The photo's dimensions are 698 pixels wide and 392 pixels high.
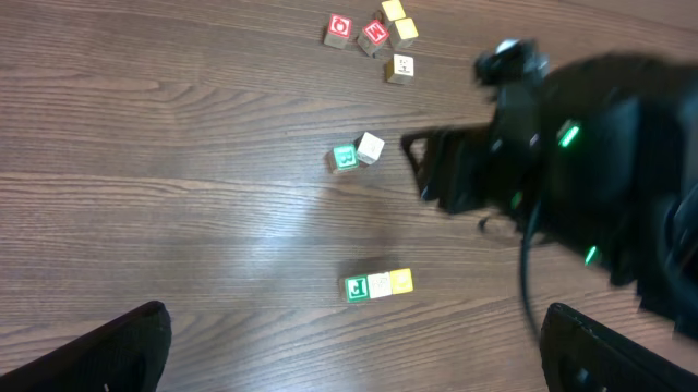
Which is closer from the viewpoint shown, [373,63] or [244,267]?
[244,267]

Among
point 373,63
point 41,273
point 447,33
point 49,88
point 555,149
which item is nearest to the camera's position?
point 555,149

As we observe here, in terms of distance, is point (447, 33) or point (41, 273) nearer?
point (41, 273)

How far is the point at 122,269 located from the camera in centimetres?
39.7

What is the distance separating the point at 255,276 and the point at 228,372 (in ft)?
0.378

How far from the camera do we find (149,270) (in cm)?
40.5

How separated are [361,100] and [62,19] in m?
0.377

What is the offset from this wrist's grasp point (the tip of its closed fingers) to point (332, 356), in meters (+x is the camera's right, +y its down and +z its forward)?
(-0.023, 0.171, 0.357)

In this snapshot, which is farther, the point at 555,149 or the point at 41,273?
the point at 41,273

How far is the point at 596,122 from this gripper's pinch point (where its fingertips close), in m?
0.154

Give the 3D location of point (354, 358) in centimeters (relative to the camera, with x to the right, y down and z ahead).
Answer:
(0.6, 21.2, 46.0)

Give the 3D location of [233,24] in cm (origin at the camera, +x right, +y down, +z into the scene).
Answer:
(-15.7, -23.3, 47.6)

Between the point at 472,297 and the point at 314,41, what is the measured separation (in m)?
0.439

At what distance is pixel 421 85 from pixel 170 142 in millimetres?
366

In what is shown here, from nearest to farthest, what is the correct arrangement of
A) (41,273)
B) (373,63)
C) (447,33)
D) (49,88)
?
(41,273) < (49,88) < (373,63) < (447,33)

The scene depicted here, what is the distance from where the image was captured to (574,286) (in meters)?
0.580

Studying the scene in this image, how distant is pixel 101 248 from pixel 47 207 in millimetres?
72

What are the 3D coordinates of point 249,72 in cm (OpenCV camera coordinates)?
(-13.5, -16.6, 47.2)

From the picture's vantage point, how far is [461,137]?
0.265 meters

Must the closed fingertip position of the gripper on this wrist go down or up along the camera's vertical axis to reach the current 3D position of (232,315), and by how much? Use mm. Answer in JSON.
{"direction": "down", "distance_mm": 109}

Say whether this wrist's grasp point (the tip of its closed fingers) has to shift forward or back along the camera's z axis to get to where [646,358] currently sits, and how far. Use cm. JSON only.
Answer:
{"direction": "back", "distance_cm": 3.0}

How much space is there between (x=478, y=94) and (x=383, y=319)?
1.269ft

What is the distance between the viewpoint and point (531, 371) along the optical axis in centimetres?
53.5

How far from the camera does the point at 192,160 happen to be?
17.13 inches

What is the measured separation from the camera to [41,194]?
1.260ft

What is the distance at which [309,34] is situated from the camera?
50.6 centimetres

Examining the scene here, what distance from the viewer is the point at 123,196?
40.7cm
